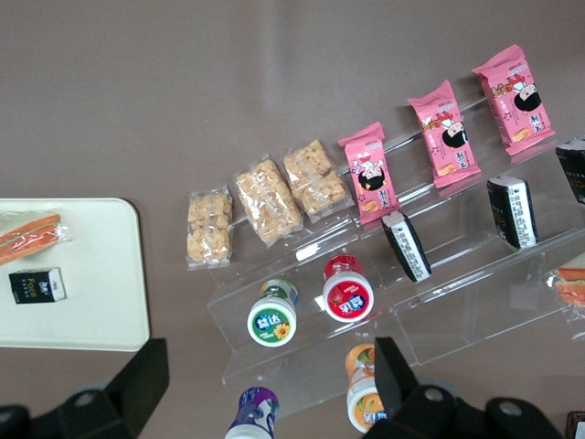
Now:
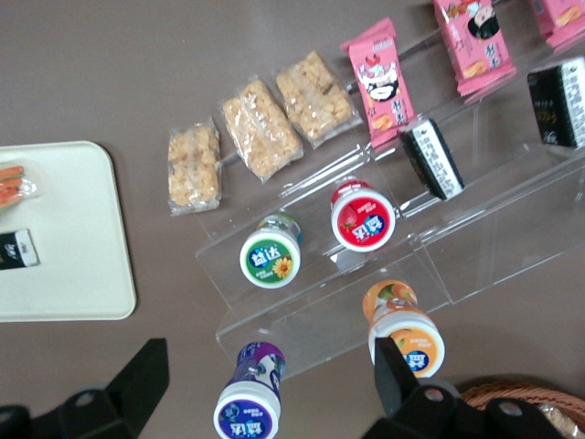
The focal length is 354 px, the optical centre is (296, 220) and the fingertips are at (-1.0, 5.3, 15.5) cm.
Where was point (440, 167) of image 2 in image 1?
[412, 257]
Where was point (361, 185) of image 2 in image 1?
[349, 263]
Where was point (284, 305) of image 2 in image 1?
[281, 358]
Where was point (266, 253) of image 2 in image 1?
[269, 319]
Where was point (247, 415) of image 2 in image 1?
out of view
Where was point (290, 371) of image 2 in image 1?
[283, 412]
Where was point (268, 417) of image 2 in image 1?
out of view
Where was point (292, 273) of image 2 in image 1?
[289, 335]
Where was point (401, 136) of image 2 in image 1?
[384, 227]
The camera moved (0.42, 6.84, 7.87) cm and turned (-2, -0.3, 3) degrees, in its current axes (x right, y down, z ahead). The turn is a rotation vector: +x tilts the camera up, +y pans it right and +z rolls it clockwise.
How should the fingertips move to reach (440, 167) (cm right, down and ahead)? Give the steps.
Same point in image 1: (412, 257)
Lens distortion: small
Corrected for the turn = (412, 257) rotated by (2, 0.3, -3) degrees = (415, 238)
Parallax in y = 238 − 167 = 71 px
Pixels from centre = 238 − 220 = 18 px
Depth = (focal length × move down − pixels from centre × move ahead) / parallax = (354 × 6.84 − 18 × 7.87) / 71 = (2421.36 − 141.66) / 71 = 2279.7 / 71 = 32.1 cm
Right of the camera = (x − centre x) × depth / focal length = (440 − 296) × 32.1 / 354 = 13.1 cm
Down from the camera = (y − centre y) × depth / focal length = (167 − 220) × 32.1 / 354 = -4.8 cm
From the fingertips = (right, down, depth) − fingertips = (13.1, -4.8, 32.1) − (-1.0, 5.3, 15.5) = (14.1, -10.1, 16.6) cm
Between the fingers? no
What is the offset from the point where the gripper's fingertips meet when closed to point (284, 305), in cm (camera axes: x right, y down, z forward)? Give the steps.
Same point in image 1: (281, 358)
Lens distortion: small
Corrected for the turn = (281, 358) rotated by (2, 0.3, -3) degrees = (290, 344)
Parallax in y = 344 − 305 = 39 px
Pixels from centre = 344 − 220 = 124 px
Depth = (focal length × move down − pixels from centre × move ahead) / parallax = (354 × 6.84 − 124 × 7.87) / 39 = (2421.36 − 975.88) / 39 = 1445.48 / 39 = 37.1 cm
Right of the camera = (x − centre x) × depth / focal length = (284 − 296) × 37.1 / 354 = -1.3 cm
Down from the camera = (y − centre y) × depth / focal length = (305 − 220) × 37.1 / 354 = 8.9 cm
From the fingertips = (right, down, depth) − fingertips = (-1.3, 8.9, 37.1) − (-1.0, 5.3, 15.5) = (-0.3, 3.6, 21.6) cm
Between the fingers? no
